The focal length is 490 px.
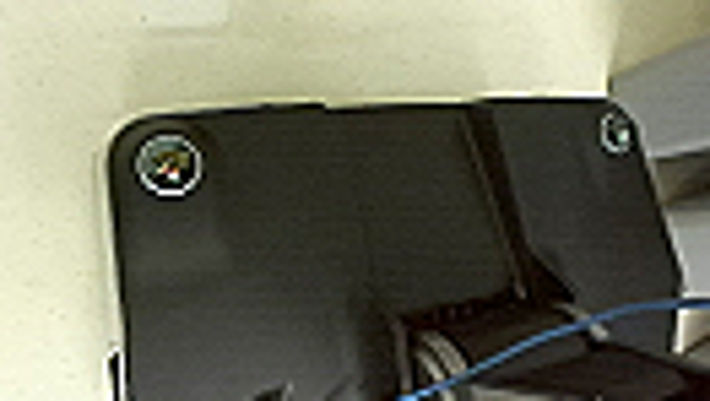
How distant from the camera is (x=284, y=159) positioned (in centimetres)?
47.9

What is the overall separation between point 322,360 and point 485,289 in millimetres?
201

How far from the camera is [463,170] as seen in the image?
582 mm

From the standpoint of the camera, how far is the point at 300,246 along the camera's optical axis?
46.4 cm

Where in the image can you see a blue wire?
[490, 365]

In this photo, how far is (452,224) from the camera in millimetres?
551

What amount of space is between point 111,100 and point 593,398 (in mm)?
684

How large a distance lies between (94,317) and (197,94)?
0.341 m

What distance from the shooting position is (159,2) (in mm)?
740

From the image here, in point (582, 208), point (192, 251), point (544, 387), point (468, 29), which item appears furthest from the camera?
point (468, 29)

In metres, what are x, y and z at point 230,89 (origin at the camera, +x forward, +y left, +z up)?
(0.758, 0.191, 0.171)

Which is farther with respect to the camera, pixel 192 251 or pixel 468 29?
pixel 468 29

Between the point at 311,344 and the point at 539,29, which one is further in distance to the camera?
the point at 539,29

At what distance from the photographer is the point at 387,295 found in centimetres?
49.8

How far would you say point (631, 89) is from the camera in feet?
3.300

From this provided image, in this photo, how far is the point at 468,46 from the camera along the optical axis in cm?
93.1

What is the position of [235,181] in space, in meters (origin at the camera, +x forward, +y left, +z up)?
(0.462, 0.111, 0.018)

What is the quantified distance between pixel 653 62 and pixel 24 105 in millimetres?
1090
